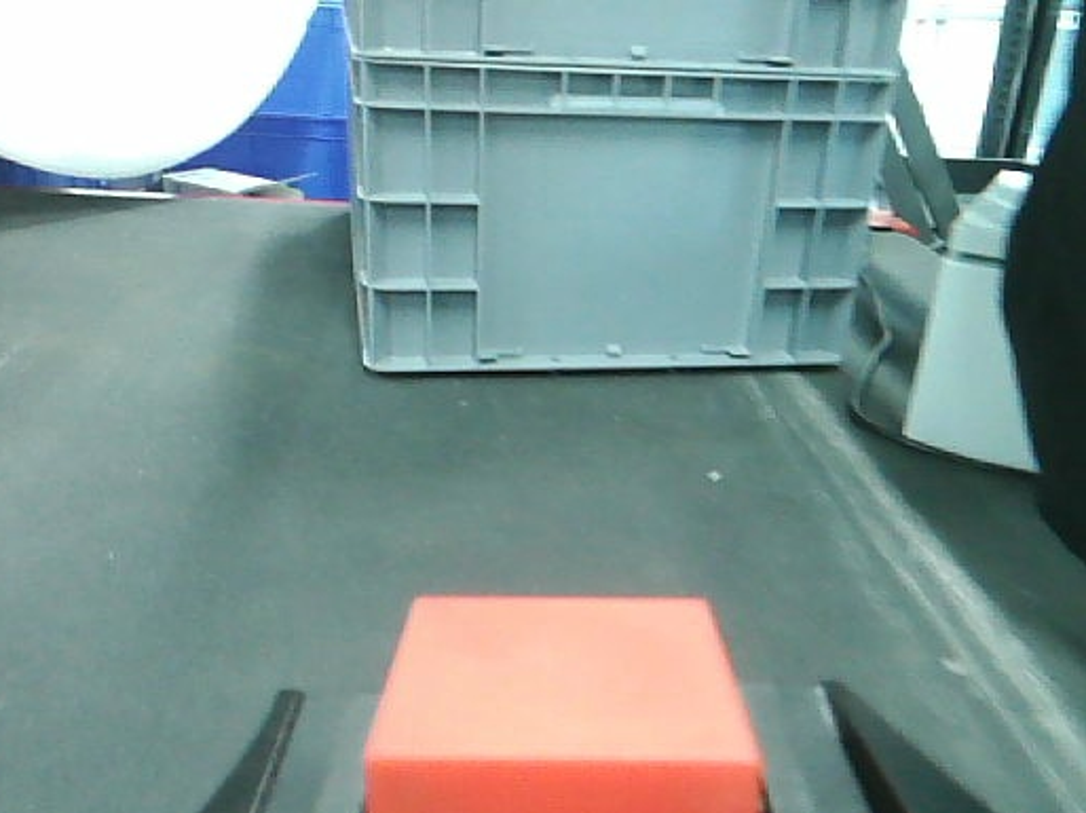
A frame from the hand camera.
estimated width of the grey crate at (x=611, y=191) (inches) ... 8.8
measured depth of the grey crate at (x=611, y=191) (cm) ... 79.9
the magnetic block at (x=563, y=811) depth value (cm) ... 8.7
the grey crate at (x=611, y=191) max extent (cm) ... 39.5
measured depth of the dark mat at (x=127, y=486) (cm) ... 64.5
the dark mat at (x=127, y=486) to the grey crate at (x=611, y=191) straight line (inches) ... 16.1
